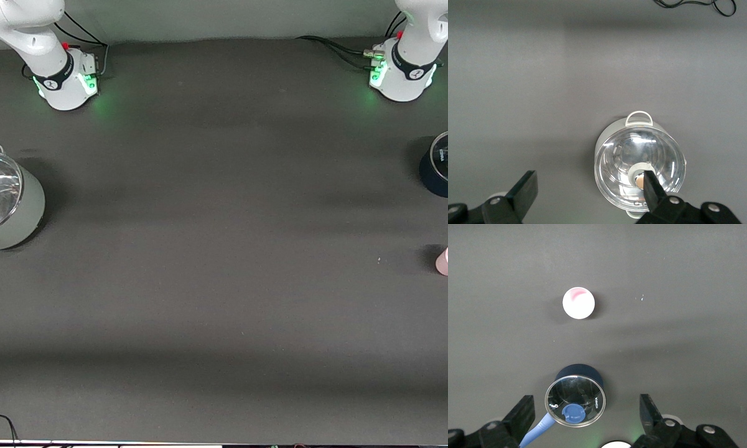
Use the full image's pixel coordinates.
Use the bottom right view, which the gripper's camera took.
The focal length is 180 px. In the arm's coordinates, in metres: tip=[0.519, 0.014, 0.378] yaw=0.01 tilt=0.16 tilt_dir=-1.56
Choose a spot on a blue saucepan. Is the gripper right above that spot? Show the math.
Blue saucepan: at (575, 399)
Going straight down, the gripper lands at: (595, 326)
Gap right in the image: about -0.060 m
Gap up in the image: about -0.190 m
Image right, in the arm's axes = (cos(yaw), sin(yaw)) = (cos(0.01), sin(0.01)) = (1.000, 0.010)
Image up, in the arm's axes = (-sin(yaw), cos(yaw)) = (-0.010, 1.000)
Move = gap right * image right + gap up * image up = -0.060 * (1.000, 0.010) + (-0.190) * (-0.010, 1.000) = (-0.058, -0.191) m
Target = tip + move = (0.519, 0.014) + (-0.058, -0.191) = (0.461, -0.177) m
Length of the move = sqrt((-0.058)^2 + (-0.191)^2) = 0.200 m
Lined up (within 0.02 m)? 0.200 >= 0.02, so no
